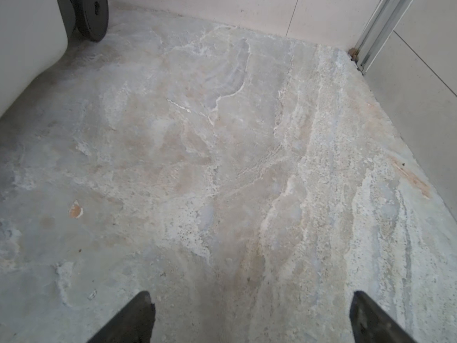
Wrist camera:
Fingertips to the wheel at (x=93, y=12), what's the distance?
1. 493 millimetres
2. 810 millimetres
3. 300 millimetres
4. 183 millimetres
3.
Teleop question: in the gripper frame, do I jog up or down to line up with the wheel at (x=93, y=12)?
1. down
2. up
2.
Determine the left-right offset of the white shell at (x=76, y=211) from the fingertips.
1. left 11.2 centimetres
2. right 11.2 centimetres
1.
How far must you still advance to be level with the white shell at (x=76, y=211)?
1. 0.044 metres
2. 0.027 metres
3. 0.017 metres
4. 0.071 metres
4.
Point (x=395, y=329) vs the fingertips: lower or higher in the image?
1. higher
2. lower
2.
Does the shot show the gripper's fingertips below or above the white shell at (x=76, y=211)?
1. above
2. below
2.
